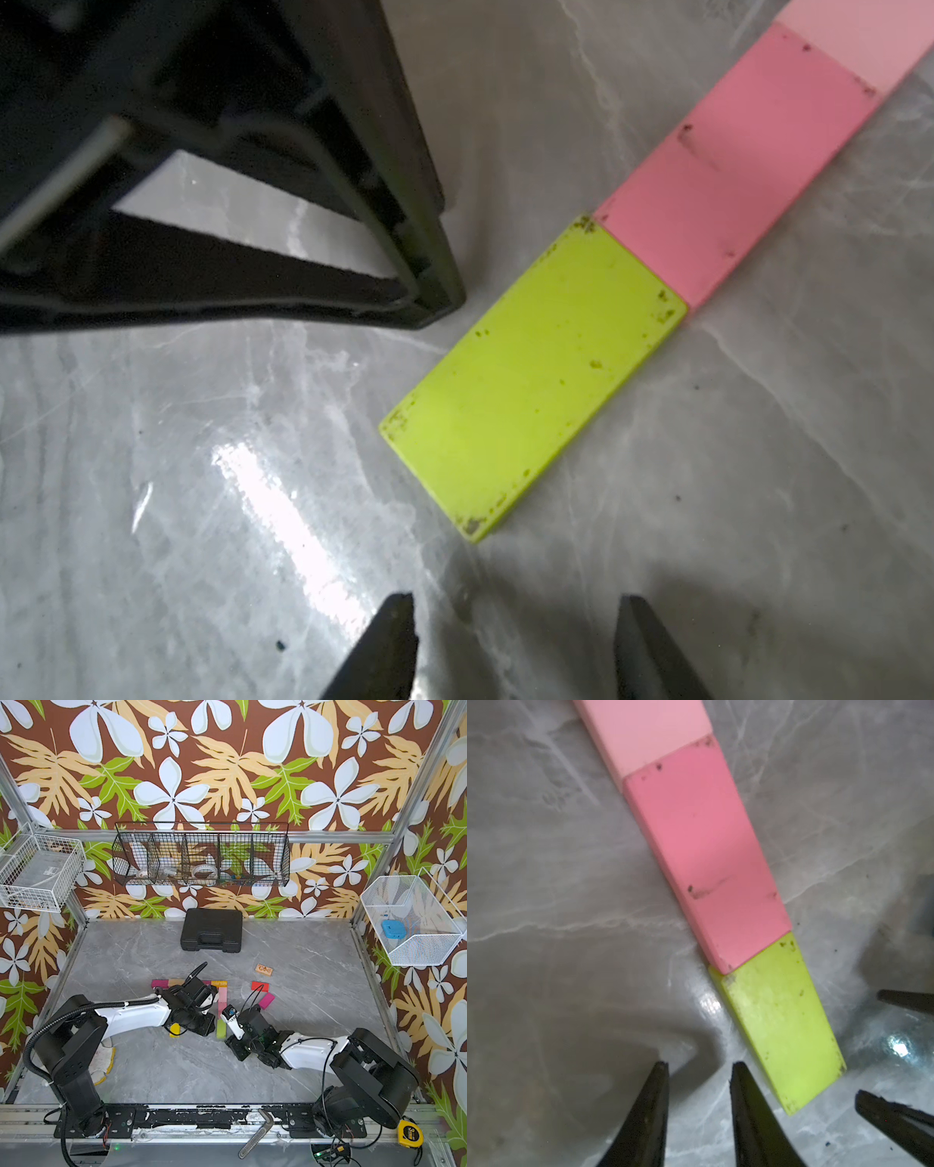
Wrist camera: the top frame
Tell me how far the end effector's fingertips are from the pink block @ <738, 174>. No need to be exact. Roughly 9 centimeters.
